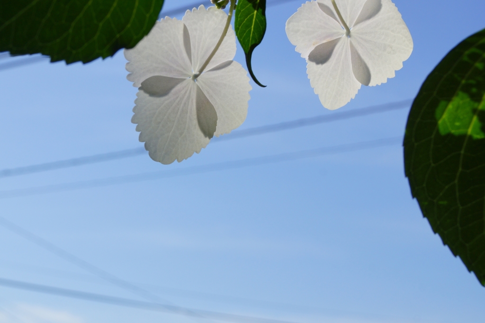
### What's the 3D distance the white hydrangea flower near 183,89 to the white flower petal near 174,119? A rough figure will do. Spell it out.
Ten millimetres.

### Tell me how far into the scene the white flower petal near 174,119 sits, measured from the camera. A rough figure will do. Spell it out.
Two hundred nine millimetres.

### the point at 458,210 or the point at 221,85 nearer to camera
The point at 458,210.

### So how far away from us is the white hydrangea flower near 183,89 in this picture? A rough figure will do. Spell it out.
Two hundred eleven millimetres.

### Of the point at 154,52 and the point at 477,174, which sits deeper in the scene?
The point at 154,52.

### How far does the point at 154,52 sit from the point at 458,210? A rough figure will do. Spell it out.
One hundred millimetres.

